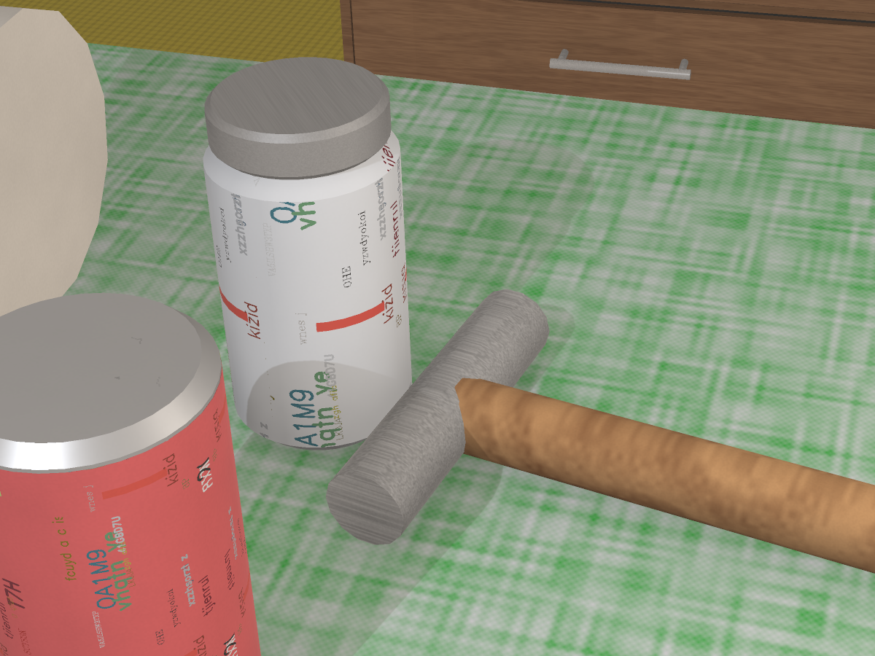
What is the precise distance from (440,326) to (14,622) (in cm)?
24.7

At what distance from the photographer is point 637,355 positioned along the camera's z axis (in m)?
0.563

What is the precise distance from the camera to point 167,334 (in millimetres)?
368

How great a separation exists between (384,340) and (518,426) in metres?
0.051

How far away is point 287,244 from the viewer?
0.472 metres

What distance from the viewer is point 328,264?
478 millimetres

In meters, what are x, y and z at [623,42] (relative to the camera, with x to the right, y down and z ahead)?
(0.202, -0.310, 1.720)

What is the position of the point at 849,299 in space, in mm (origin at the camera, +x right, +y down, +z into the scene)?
(153, -11, 588)

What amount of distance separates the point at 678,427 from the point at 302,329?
0.132m

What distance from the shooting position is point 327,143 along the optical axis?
1.503 ft

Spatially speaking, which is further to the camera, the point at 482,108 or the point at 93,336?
the point at 482,108

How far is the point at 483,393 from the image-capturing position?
50.5cm

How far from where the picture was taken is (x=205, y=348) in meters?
0.364

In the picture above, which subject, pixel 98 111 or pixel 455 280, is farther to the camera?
pixel 455 280

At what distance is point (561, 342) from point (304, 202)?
0.142 m

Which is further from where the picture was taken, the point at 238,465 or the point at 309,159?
the point at 238,465

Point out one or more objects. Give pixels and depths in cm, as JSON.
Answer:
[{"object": "hammer", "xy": [580, 452], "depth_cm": 48.8}]

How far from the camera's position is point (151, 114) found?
732 mm
